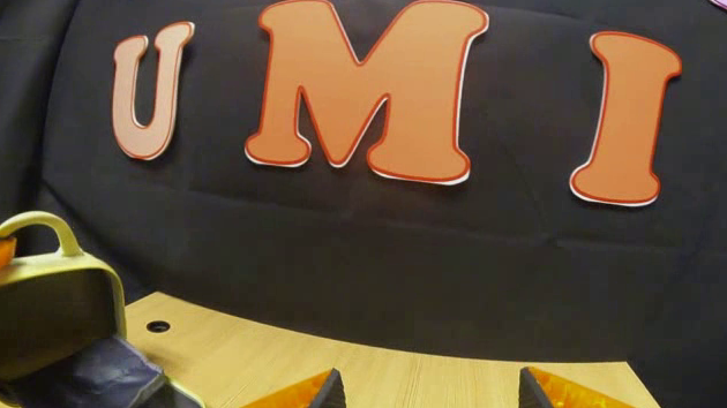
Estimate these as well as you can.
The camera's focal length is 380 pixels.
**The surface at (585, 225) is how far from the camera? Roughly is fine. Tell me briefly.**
Along the camera's viewing axis, the surface at (585, 225) is 50 cm out.

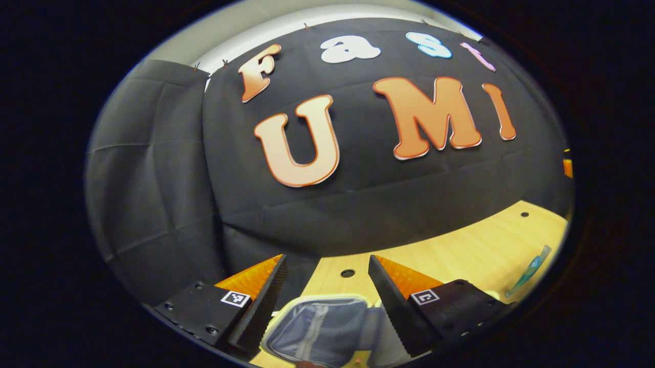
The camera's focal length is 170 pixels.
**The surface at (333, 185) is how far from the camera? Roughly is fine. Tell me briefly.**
Along the camera's viewing axis, the surface at (333, 185) is 59 cm out.

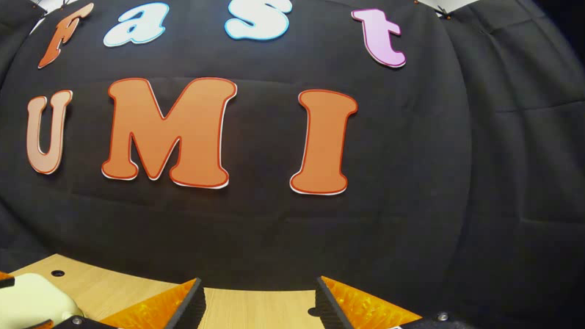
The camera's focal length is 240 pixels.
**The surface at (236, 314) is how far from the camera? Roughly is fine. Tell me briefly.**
Along the camera's viewing axis, the surface at (236, 314) is 51 cm out.

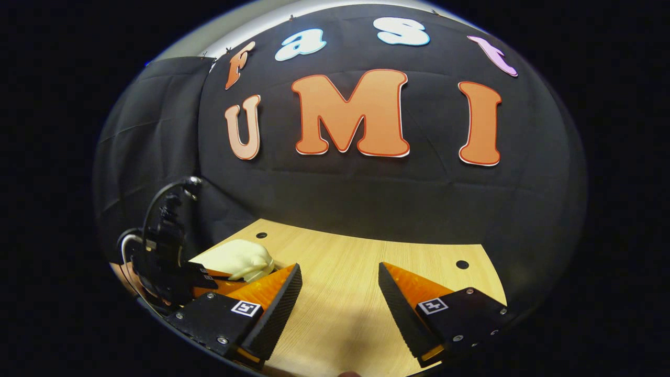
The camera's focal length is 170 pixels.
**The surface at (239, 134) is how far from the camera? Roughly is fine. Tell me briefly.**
Along the camera's viewing axis, the surface at (239, 134) is 63 cm out.

